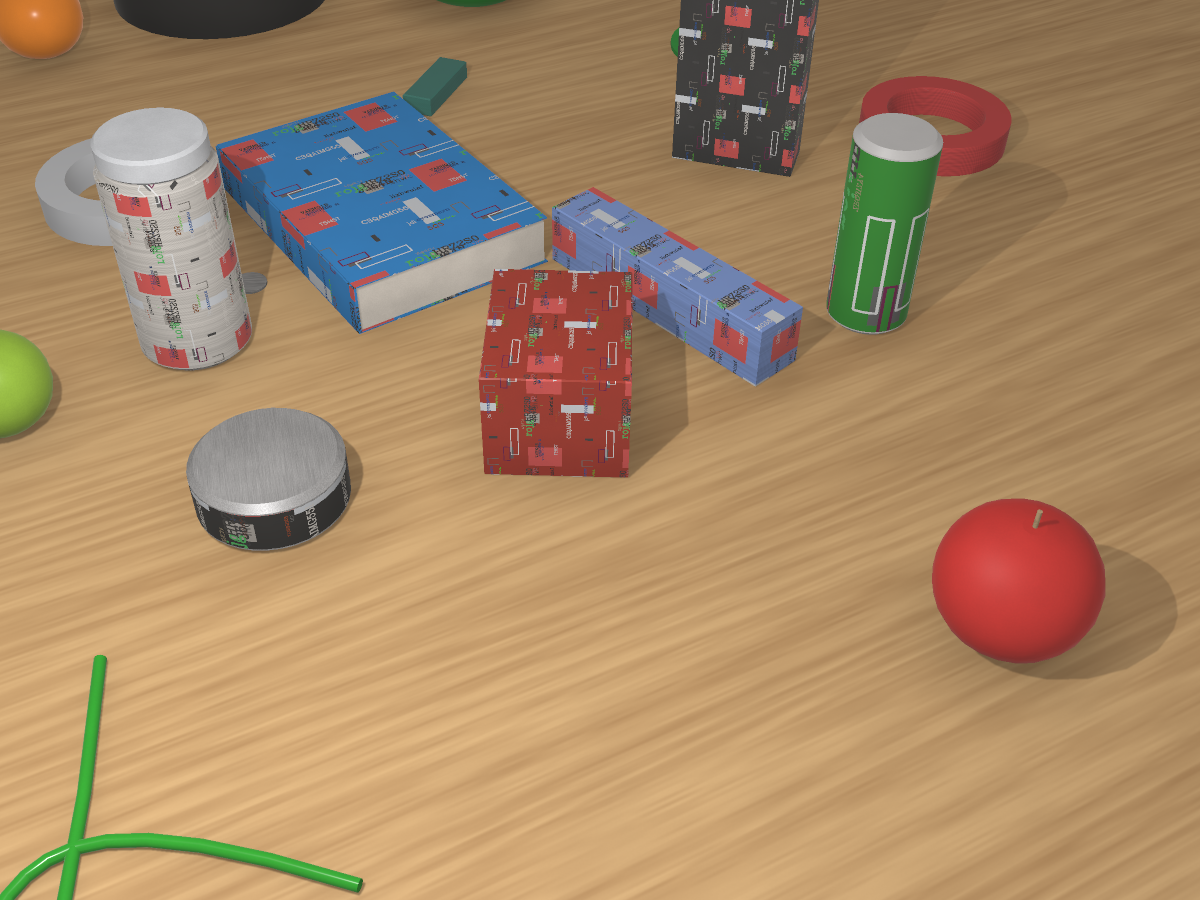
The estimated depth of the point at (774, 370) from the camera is eighty-three centimetres.
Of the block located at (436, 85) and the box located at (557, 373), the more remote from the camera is the block.
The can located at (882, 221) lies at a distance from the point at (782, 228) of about sixteen centimetres.
